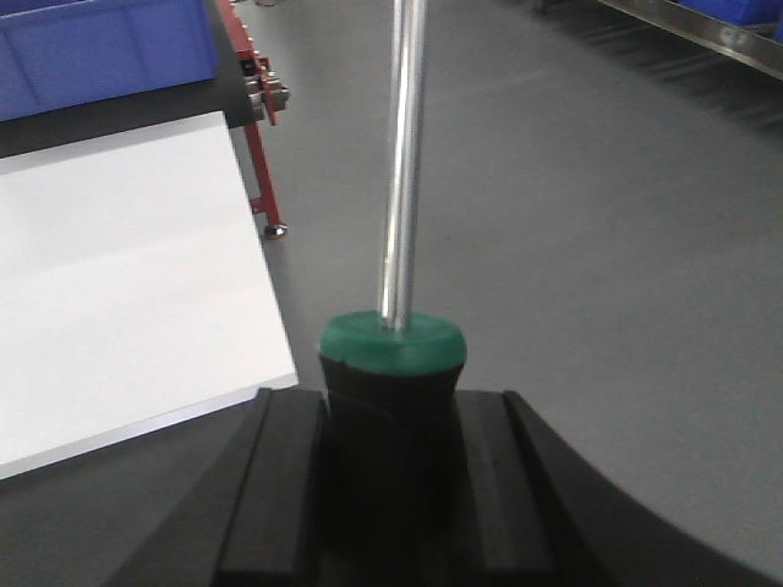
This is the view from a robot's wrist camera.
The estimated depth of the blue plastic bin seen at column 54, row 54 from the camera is 41 inches.
